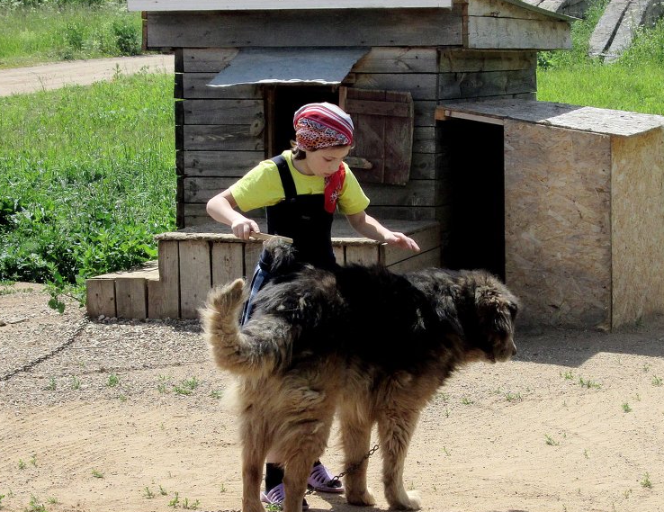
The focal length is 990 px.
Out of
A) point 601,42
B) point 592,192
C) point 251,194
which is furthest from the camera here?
point 601,42

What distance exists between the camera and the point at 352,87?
28.5 ft

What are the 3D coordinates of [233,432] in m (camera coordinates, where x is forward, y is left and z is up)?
(5.90, 0.58, -1.05)

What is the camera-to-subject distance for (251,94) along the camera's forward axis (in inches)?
352

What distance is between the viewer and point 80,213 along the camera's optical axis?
10587mm

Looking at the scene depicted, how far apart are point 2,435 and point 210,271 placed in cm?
269

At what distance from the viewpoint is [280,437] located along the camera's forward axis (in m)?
4.22

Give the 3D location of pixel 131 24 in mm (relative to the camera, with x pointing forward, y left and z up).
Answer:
(29179, 5861, 6778)

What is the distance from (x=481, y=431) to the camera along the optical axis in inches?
233

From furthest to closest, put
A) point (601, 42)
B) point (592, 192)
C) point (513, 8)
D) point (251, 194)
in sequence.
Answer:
point (601, 42) > point (513, 8) > point (592, 192) > point (251, 194)

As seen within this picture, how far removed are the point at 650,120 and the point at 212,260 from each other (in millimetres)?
3839

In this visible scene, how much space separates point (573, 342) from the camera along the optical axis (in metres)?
7.74

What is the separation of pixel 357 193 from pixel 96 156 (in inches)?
379

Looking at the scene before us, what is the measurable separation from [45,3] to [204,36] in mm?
28827

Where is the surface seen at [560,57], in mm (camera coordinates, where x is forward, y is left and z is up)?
(21374, -4997, 4341)

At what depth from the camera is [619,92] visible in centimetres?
1661

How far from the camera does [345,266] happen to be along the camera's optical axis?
15.3 feet

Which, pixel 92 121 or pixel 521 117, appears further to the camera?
pixel 92 121

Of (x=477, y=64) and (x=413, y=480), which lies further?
(x=477, y=64)

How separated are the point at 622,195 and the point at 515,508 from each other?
3824mm

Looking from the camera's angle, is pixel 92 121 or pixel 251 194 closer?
pixel 251 194

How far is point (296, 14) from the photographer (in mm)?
8789

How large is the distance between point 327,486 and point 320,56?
14.9ft
